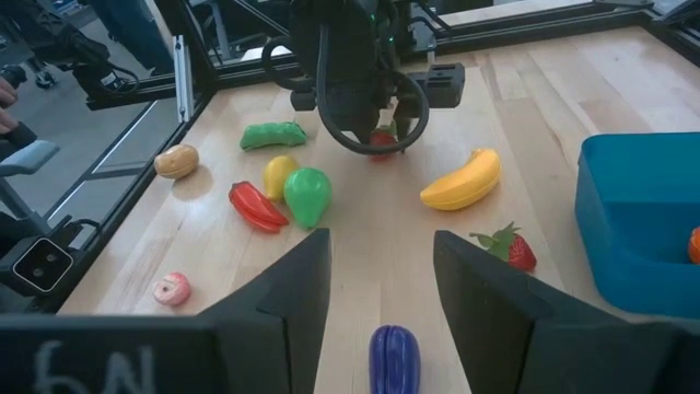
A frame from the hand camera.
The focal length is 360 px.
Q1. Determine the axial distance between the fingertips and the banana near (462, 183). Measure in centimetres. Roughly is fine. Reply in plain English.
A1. Along where the gripper points, the separation between its tips and the banana near (462, 183) is 22 centimetres.

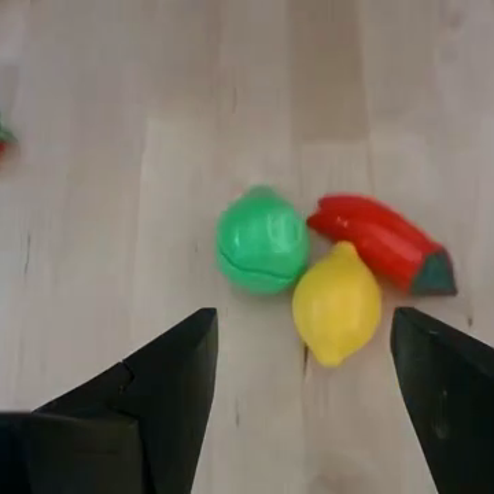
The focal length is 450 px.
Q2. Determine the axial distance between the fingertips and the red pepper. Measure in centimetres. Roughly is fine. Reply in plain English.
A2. Along where the gripper points, the separation between its tips and the red pepper is 12 centimetres.

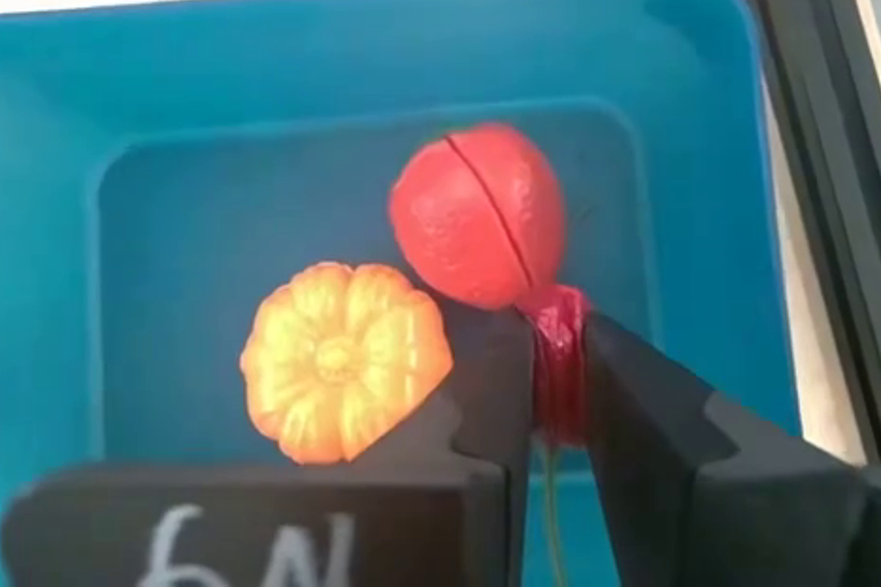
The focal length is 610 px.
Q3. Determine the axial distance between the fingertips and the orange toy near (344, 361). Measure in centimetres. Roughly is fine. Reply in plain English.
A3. Along where the gripper points, the separation between its tips and the orange toy near (344, 361) is 3 centimetres.

